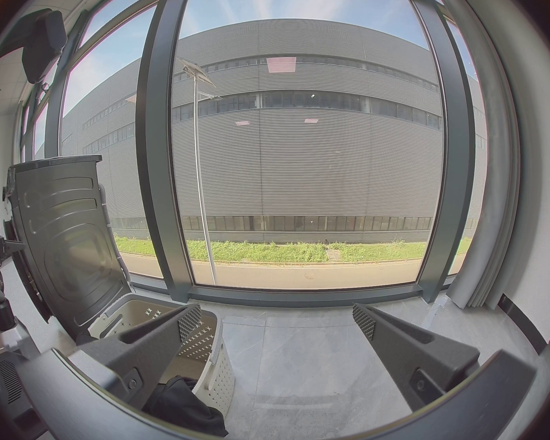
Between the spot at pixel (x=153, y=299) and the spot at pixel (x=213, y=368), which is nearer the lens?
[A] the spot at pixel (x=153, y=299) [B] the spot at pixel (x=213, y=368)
B
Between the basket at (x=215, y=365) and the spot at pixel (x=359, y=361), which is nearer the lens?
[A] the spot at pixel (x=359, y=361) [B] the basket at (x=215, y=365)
B
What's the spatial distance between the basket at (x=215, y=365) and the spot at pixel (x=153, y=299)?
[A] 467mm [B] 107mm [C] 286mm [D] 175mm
C
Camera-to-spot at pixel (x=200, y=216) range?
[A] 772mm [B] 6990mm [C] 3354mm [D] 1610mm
A
